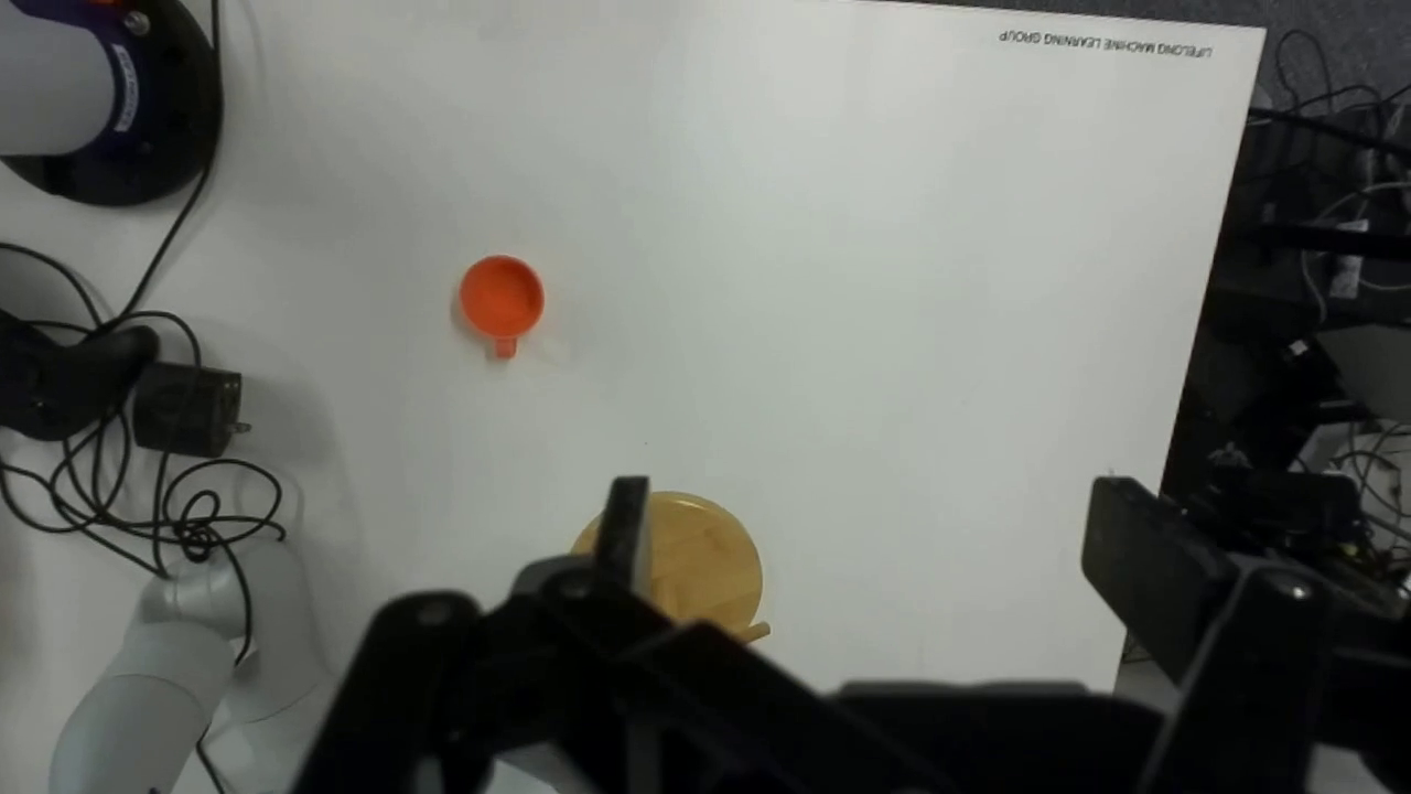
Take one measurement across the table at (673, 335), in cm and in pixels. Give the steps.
True size ≈ 77.9 cm
Edges: (178, 312), (1188, 360)
Apparent size = √((1188 − 178)² + (360 − 312)²) = 1011 px
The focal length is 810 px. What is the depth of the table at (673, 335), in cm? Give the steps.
Distance = focal length × true size ÷ apparent size = 810 × 77.9 ÷ 1011 = 62.4 cm
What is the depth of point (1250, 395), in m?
1.285
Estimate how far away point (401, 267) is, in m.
0.596
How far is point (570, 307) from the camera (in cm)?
60.8
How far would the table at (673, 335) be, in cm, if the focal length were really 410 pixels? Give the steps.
Distance = focal length × true size ÷ apparent size = 410 × 77.9 ÷ 1011 = 31.6 cm
